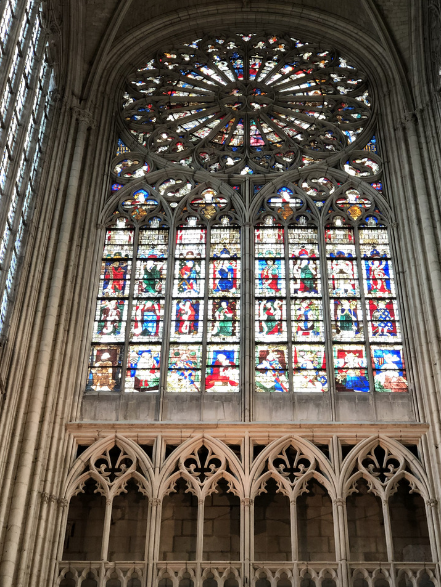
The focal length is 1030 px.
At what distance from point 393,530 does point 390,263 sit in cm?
490

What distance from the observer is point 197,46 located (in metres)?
22.3

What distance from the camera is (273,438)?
48.6ft

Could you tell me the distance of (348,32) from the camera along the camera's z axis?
21.6m

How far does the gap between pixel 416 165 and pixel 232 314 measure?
14.2 ft

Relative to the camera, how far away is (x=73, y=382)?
51.4ft

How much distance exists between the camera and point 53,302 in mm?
15977

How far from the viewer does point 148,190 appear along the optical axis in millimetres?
18987

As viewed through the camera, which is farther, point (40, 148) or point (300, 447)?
point (40, 148)

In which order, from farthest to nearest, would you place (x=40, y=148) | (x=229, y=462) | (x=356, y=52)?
(x=356, y=52)
(x=40, y=148)
(x=229, y=462)

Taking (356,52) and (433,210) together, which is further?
(356,52)

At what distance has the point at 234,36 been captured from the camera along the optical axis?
2243 centimetres

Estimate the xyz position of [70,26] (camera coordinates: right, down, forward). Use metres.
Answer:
(-2.89, -5.15, 19.90)

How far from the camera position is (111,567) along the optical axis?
13.6 meters

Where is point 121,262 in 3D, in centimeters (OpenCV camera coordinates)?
(-168, -53, 1763)

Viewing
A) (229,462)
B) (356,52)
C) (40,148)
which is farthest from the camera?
(356,52)

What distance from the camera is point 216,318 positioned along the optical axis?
16.7 m

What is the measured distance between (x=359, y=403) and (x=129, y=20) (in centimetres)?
1012

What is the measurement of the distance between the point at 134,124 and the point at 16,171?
18.0ft

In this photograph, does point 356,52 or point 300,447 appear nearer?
point 300,447

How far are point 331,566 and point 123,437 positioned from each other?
3463 mm

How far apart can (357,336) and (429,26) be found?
265 inches

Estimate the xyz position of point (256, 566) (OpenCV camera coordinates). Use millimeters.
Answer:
(478, 3589, 13634)
